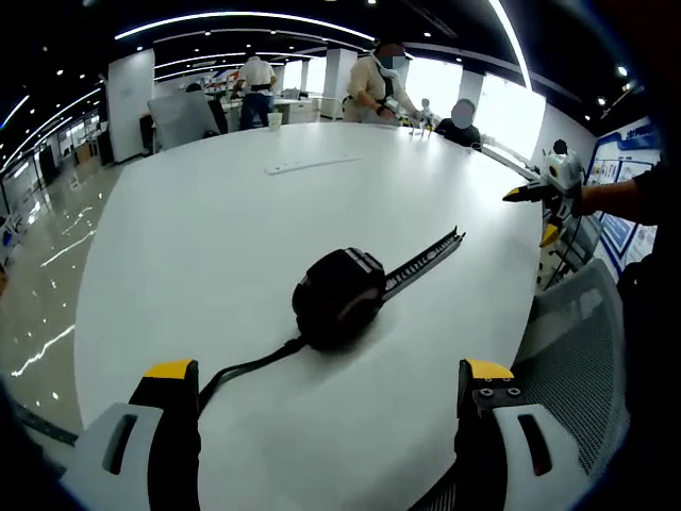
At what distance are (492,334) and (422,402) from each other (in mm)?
139

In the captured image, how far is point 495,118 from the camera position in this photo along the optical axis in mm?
2922

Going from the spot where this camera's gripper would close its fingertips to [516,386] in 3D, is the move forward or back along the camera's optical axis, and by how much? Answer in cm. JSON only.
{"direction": "back", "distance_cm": 4.8}

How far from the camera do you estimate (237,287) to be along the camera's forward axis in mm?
255

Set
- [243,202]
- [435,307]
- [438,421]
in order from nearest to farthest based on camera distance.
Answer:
[438,421], [435,307], [243,202]

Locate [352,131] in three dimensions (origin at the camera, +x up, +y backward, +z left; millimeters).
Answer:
(697, -1022, -60)

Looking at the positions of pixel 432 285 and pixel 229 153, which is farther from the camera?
pixel 229 153

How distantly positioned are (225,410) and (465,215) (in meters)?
0.566

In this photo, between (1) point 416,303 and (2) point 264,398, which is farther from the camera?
(1) point 416,303

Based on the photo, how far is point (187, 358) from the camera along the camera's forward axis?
17.8cm

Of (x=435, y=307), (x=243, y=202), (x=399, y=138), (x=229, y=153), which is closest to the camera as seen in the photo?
(x=435, y=307)

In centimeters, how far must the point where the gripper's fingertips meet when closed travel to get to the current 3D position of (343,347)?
10.4

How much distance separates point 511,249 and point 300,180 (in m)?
0.504

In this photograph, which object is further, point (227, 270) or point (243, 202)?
point (243, 202)

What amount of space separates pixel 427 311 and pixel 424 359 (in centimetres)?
6.6

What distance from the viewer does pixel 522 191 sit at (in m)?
0.351

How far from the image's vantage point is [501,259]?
0.361 metres

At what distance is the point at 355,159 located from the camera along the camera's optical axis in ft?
2.131

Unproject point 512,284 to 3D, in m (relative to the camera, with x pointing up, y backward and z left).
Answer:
(-0.032, -0.311, -0.298)

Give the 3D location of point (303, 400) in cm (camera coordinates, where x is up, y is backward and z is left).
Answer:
(-11.9, -17.3, 3.3)

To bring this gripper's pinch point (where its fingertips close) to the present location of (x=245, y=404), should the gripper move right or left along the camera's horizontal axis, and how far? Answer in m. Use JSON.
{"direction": "left", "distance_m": 0.088}

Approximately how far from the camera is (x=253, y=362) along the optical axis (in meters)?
0.186

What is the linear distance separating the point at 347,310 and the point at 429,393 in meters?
0.124

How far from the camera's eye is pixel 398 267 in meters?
0.287

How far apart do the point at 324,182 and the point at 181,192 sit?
0.345m

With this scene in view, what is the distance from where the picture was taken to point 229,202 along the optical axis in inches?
15.42

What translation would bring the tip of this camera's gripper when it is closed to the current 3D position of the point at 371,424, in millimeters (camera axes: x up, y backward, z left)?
(-82, -49, -24)
